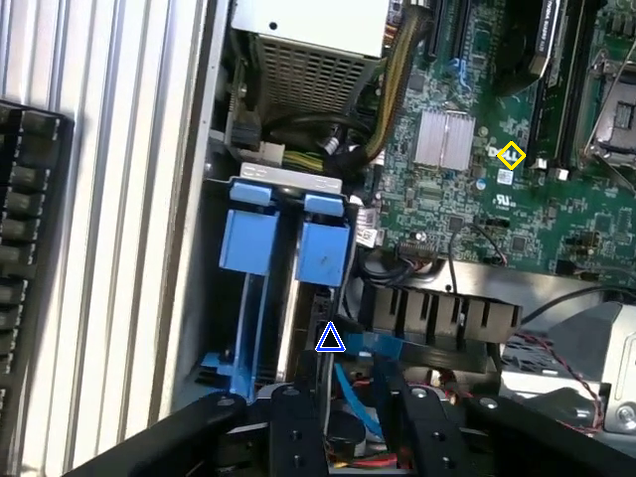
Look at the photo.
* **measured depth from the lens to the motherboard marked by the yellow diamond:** 32.4 centimetres
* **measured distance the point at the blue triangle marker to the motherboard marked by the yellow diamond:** 24.0 centimetres
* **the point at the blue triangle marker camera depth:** 18.3 centimetres
